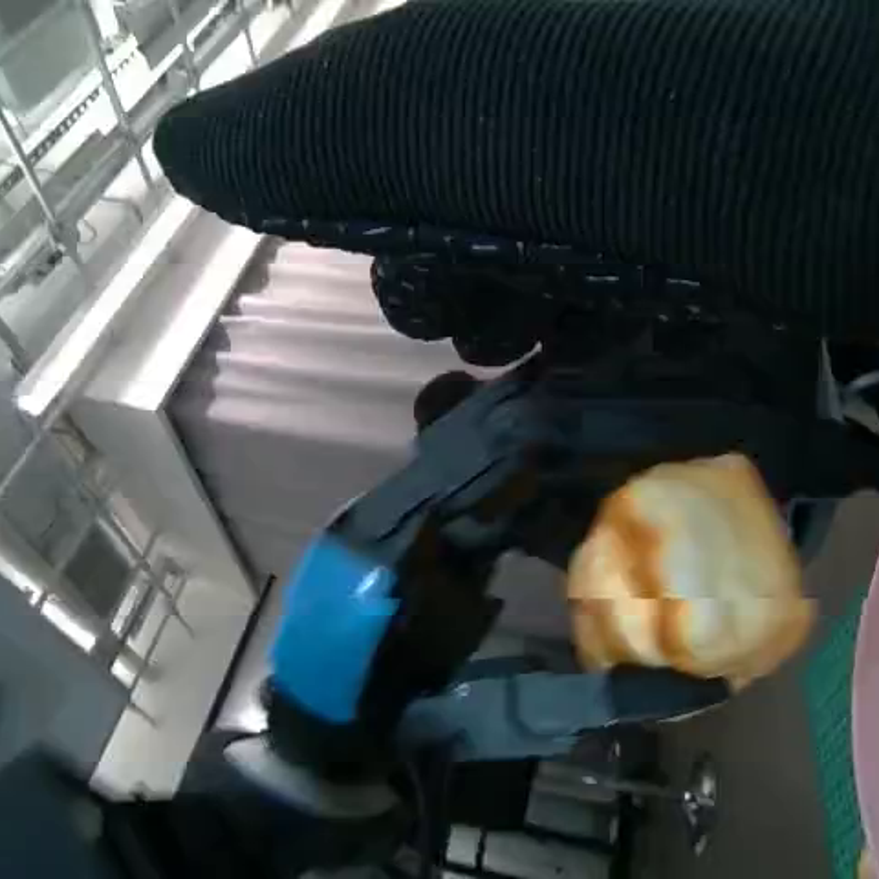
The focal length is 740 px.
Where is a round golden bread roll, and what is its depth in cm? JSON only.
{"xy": [683, 572], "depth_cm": 15.0}
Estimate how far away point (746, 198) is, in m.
0.069
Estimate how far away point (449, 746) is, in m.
0.202
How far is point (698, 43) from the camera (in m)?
0.068
